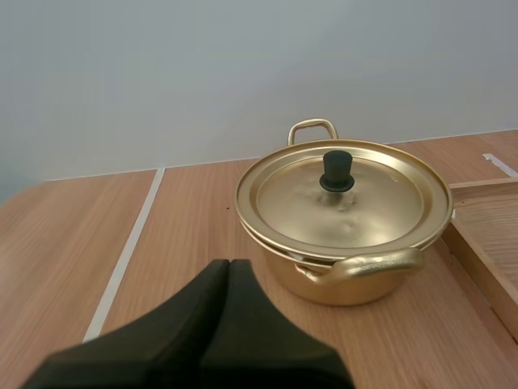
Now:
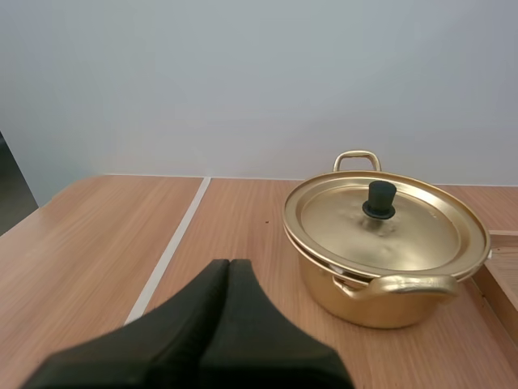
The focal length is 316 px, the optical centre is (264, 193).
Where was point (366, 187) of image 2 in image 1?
[321, 159]
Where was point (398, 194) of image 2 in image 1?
[356, 160]
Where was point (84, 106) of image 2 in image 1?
[5, 108]
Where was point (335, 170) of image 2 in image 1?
[289, 144]
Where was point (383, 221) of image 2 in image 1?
[342, 194]
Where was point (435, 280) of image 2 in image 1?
[397, 256]
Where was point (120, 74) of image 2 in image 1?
[38, 66]
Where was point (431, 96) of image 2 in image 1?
[382, 51]
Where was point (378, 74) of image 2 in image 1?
[324, 34]
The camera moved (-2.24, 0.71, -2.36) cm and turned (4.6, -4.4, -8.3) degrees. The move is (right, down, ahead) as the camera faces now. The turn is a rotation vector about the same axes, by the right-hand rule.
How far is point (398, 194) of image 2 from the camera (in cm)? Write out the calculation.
Match in image 1: (356, 160)
Lens distortion: small
Without the rotation = (356, 160) rotated by (-4.6, 4.4, 8.3) degrees = (385, 201)
Parallax in x = 385 - 398 = -13 px
Pixels from centre = 385 - 264 = 121 px
Depth = (focal length · move right - pixels from centre · move ahead) / parallax = (316 · (-2.24) - 121 · (-2.36)) / (-13) = (-707.84 - (-285.56)) / (-13) = -422.28 / (-13) = 32.5 cm
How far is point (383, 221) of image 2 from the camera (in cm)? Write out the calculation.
Match in image 1: (342, 194)
Lens distortion: small
Without the rotation = (342, 194) rotated by (-4.6, 4.4, 8.3) degrees = (366, 233)
Parallax in x = 366 - 383 = -17 px
Pixels from centre = 366 - 264 = 102 px
Depth = (focal length · move right - pixels from centre · move ahead) / parallax = (316 · (-2.24) - 102 · (-2.36)) / (-17) = (-707.84 - (-240.72)) / (-17) = -467.12 / (-17) = 27.5 cm
